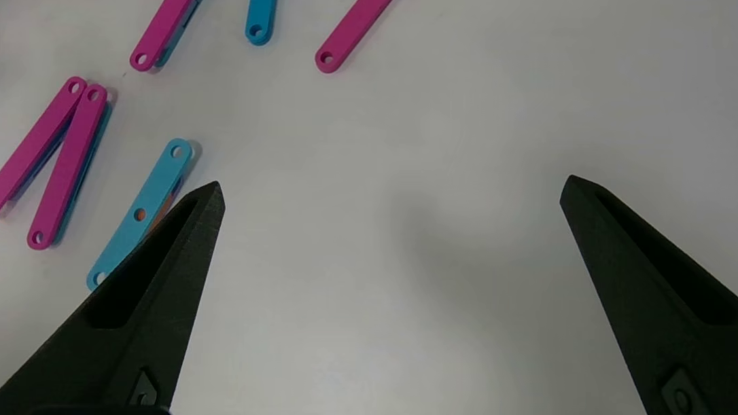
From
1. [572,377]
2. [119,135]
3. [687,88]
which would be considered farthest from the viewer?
[119,135]

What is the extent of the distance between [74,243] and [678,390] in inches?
14.12

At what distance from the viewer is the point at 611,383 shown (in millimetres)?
238

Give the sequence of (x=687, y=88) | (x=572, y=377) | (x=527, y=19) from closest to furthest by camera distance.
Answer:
(x=572, y=377) < (x=687, y=88) < (x=527, y=19)

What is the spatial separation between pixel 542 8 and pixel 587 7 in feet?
0.090

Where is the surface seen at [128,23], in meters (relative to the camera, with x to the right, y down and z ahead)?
(-0.194, -0.149, 0.351)

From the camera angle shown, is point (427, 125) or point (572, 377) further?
point (427, 125)

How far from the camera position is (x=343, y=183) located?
0.290 meters

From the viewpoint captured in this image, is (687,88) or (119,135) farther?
(119,135)

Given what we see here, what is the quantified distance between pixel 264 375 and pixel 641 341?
0.748ft

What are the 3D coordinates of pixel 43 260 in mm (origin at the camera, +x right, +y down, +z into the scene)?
(-239, 39, 317)

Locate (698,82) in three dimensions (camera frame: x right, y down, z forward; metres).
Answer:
(0.197, -0.075, 0.268)

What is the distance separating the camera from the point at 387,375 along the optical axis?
257 millimetres

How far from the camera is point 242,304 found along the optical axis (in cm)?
28.3

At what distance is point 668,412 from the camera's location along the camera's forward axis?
3.31 inches

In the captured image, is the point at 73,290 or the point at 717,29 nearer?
the point at 717,29

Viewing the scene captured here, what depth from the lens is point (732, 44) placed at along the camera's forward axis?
0.884 feet

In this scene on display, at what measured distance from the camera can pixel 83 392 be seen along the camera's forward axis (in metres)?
0.066

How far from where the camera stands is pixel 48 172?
333mm

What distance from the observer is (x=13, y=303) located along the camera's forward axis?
31.3 cm

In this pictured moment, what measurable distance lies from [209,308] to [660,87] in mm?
314

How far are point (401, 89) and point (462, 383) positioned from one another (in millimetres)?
188

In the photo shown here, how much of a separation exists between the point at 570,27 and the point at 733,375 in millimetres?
271
